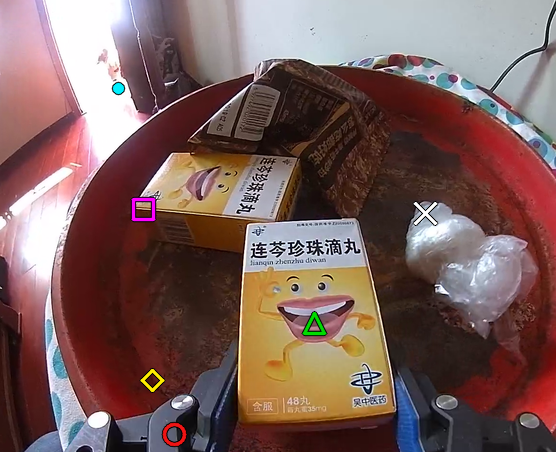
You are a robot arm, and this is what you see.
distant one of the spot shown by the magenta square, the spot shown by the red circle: The spot shown by the magenta square
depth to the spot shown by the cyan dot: 87.9 inches
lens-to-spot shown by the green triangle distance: 3.9 inches
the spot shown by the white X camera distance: 5.0 inches
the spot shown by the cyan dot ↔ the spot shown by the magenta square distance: 111.3 inches
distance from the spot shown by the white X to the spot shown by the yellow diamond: 6.0 inches
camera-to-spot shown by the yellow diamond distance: 4.7 inches
